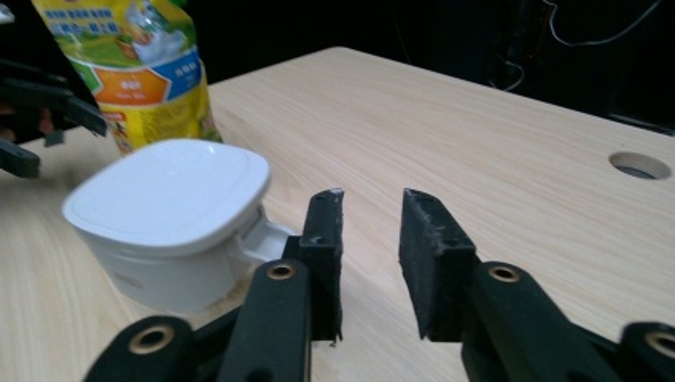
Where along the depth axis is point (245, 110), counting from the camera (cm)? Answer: 49.2 centimetres
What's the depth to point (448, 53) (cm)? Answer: 138.4 centimetres
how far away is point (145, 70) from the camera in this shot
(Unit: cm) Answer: 26.1 centimetres
